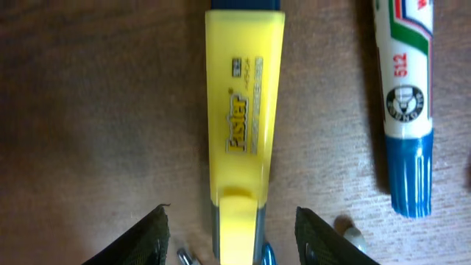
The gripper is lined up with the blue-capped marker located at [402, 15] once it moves 5.1cm to the right and 7.3cm up.
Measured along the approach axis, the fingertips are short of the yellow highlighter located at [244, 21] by 0.9cm.
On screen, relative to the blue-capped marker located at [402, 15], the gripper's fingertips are lower.
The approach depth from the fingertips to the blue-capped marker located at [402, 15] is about 0.8cm.
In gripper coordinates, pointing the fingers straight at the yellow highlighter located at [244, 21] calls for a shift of 0.4cm to the right and 7.1cm up.
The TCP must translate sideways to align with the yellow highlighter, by 0.4cm to the right.
